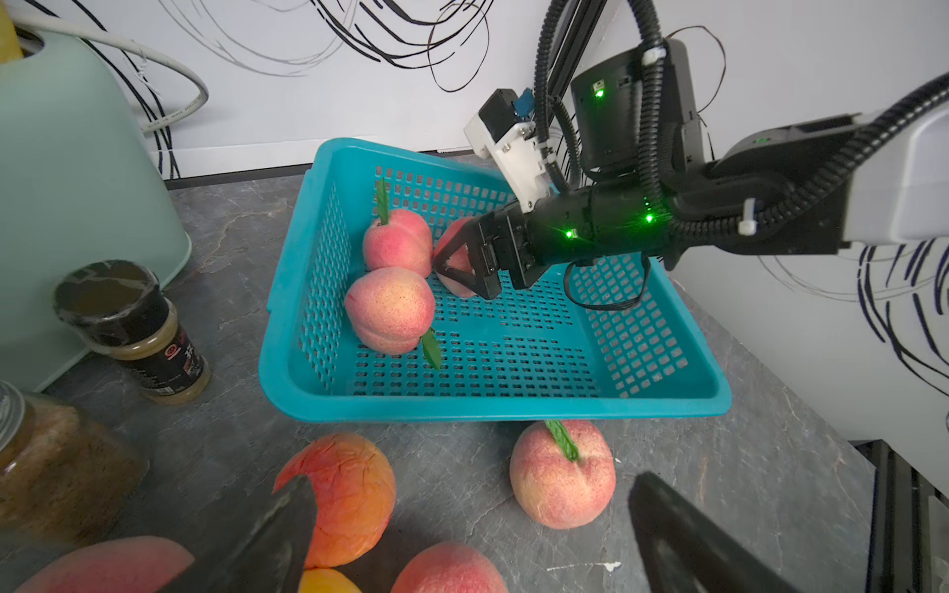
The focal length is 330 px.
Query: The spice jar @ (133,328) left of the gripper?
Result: Yes.
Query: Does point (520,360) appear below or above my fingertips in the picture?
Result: Above.
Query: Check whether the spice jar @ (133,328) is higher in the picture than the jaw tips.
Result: Yes.
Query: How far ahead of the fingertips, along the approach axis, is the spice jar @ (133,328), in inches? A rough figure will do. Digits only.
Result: 4
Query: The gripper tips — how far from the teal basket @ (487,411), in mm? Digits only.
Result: 107
